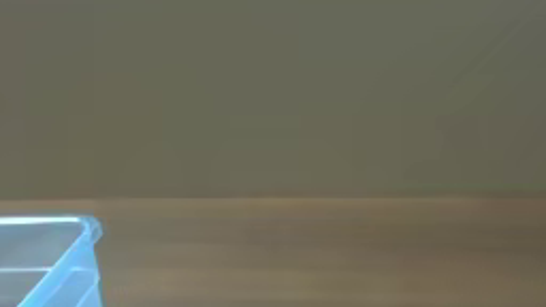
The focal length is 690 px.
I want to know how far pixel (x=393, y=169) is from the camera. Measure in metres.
Somewhere near 0.605 m.
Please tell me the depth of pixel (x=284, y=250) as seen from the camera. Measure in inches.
About 21.4 in.
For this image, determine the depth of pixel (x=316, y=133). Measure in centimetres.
It's roughly 61.0 cm from the lens.
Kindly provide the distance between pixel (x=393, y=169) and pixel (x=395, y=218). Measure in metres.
I get 0.052 m.
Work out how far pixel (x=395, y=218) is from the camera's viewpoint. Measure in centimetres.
About 57.3 cm from the camera.
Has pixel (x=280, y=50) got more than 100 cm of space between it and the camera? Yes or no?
no
